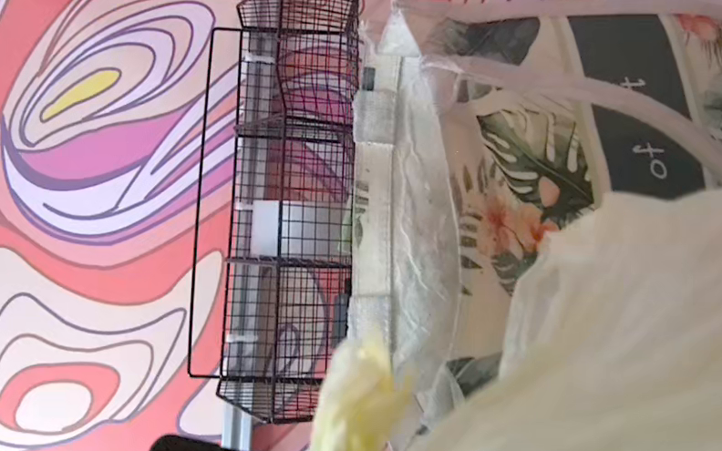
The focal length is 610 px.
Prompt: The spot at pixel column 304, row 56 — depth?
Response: ~68.6 cm

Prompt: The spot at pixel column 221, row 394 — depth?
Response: ~65.2 cm

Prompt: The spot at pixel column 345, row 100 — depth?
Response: ~68.9 cm

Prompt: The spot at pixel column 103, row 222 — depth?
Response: ~67.9 cm

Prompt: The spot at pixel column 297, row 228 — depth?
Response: ~52.4 cm

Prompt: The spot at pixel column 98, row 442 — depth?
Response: ~67.1 cm

